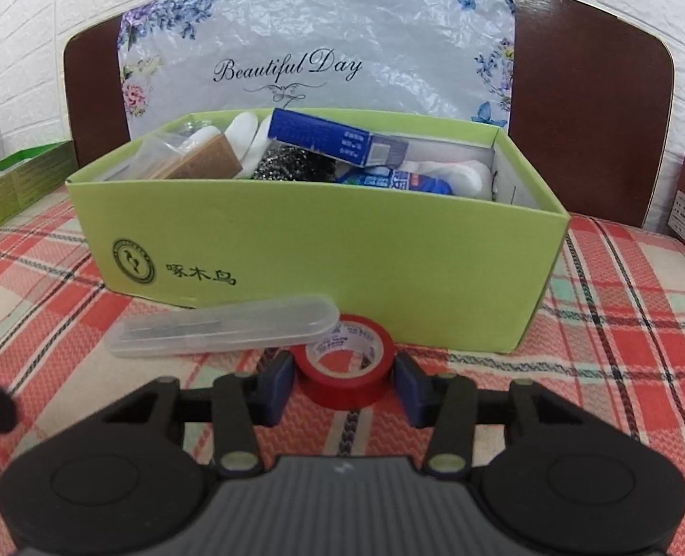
I'd like the distance from the camera to the spot at pixel (281, 266).
16.7 cm.
I want to know how far the spot at pixel (302, 30) is from the camera.
29.8 cm.
What's the distance to the spot at pixel (529, 261) from the camera position?
13.9 cm.
Does the spot at pixel (424, 19) or the spot at pixel (383, 196) sit farther from the camera?
The spot at pixel (424, 19).
If I drew a straight line from the spot at pixel (281, 266) to the spot at pixel (529, 261), how long would it be?
11.4 cm.
Guess how far the spot at pixel (525, 12) is from the lens.
23.9 cm.
Find the distance between the spot at pixel (455, 50) and the camera.
28.1 cm.
